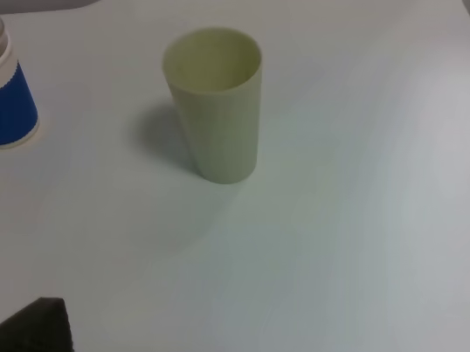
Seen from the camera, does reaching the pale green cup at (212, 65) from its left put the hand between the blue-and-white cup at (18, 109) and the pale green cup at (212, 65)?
yes
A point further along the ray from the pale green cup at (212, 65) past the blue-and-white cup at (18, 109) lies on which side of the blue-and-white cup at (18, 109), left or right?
left
